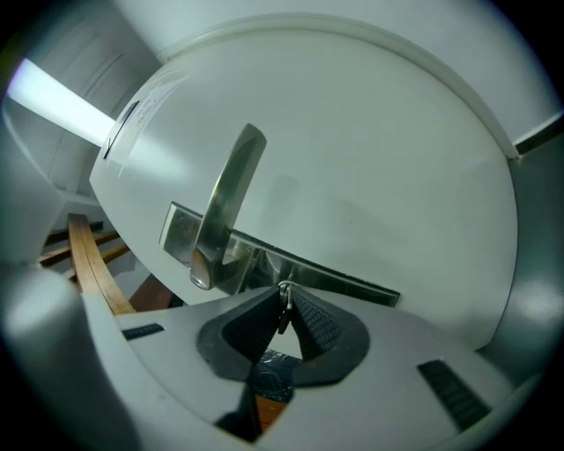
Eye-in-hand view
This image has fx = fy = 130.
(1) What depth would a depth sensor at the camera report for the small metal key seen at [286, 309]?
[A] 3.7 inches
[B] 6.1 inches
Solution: A
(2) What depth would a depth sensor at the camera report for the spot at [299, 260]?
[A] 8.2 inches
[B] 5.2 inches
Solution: B
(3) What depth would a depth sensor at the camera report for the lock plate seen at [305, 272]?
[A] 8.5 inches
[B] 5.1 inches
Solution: B
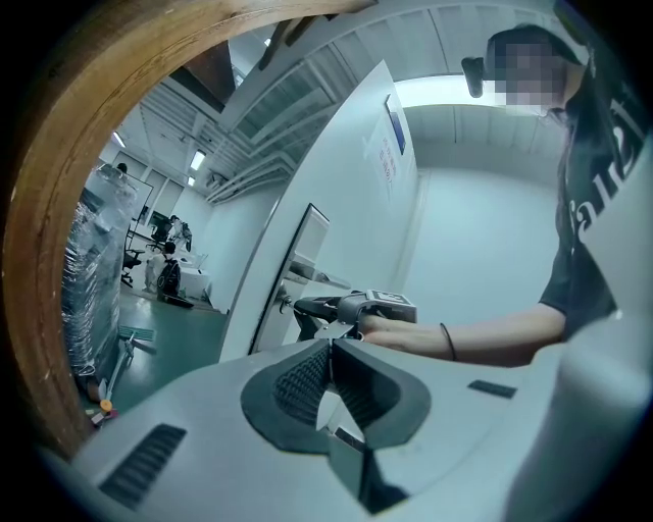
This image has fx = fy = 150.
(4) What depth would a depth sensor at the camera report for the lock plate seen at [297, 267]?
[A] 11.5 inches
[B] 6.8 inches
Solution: A
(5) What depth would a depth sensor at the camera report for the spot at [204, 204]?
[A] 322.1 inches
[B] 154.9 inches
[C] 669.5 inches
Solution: B
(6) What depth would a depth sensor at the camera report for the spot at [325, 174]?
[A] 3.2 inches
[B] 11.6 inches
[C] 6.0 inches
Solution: B
